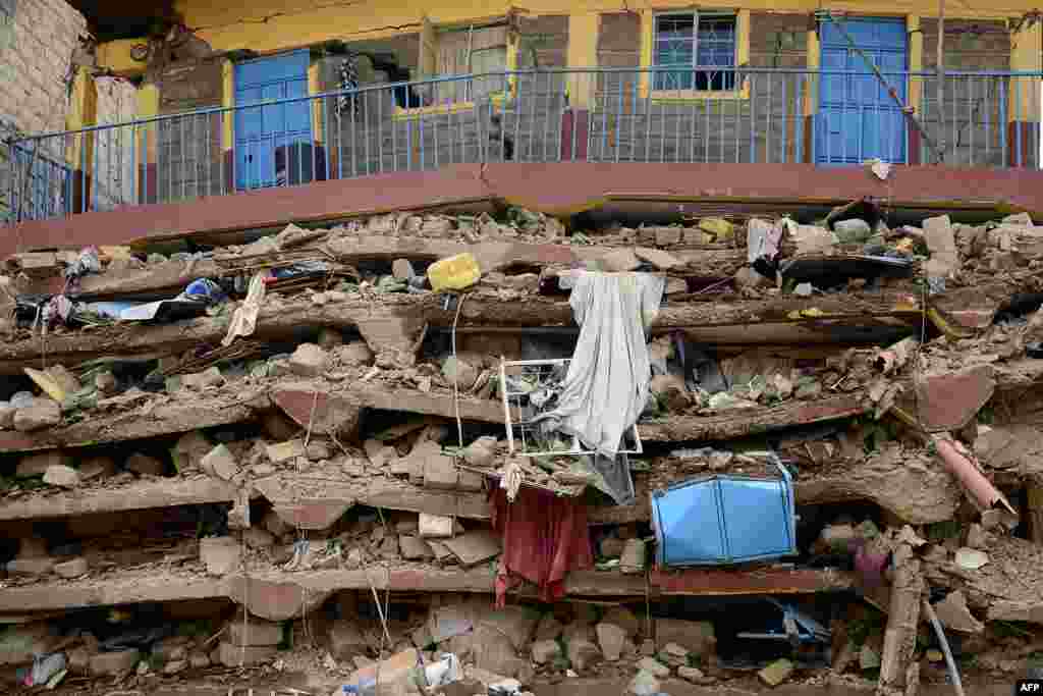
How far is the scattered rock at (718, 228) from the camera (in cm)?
1199.2
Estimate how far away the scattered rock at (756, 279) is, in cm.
1133.6
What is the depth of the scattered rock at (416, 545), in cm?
1078.9
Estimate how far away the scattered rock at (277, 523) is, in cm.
1122.7
